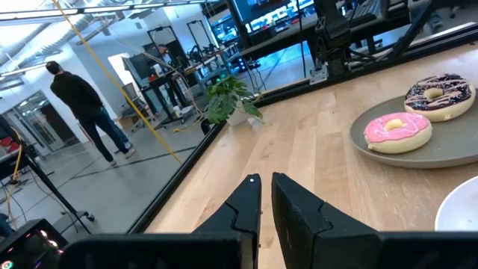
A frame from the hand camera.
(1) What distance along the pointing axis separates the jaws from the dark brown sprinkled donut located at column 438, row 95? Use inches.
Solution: 10.6 in from the fingertips.
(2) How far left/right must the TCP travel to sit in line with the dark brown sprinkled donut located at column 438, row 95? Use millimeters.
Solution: 290 mm right.
